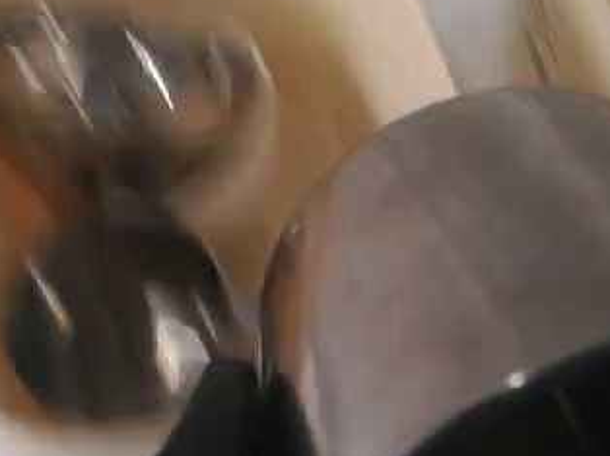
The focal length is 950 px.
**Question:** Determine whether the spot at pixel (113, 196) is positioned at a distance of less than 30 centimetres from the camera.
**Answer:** no

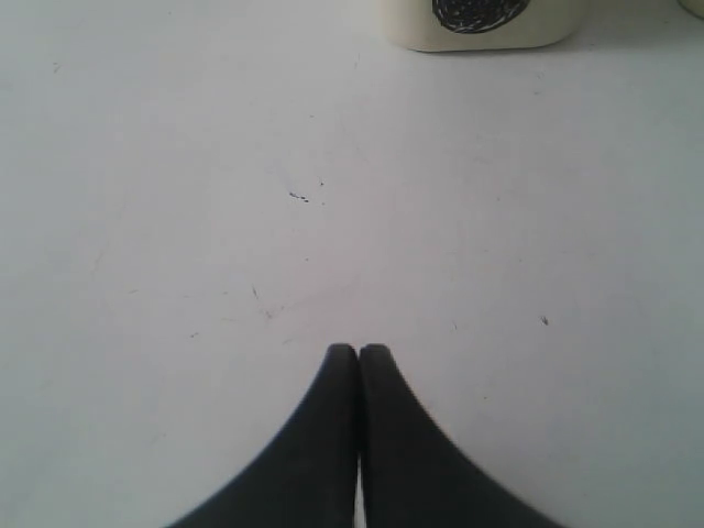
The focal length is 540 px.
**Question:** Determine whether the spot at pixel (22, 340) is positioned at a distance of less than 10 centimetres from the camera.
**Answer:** no

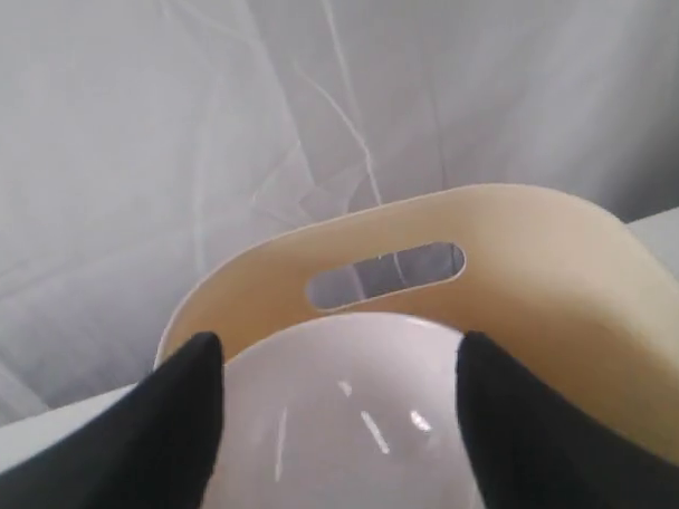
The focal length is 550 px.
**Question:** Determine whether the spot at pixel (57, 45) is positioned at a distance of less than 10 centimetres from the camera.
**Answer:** no

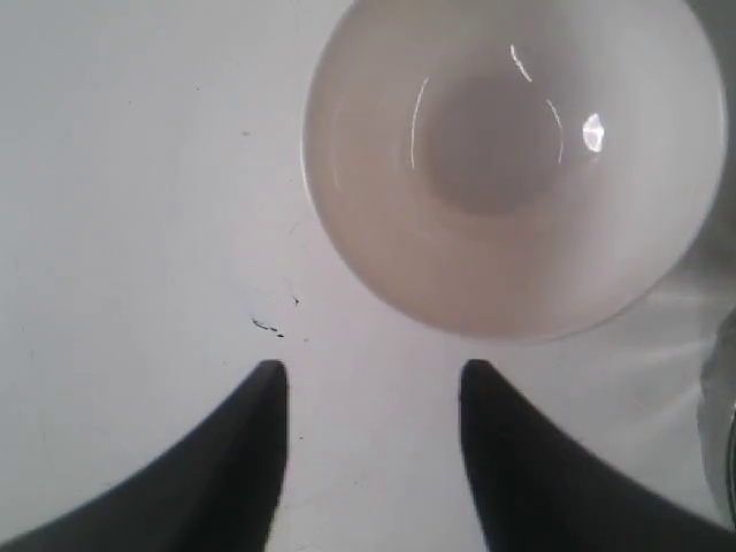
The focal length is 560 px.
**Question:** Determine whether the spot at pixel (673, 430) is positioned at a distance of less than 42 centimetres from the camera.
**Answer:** yes

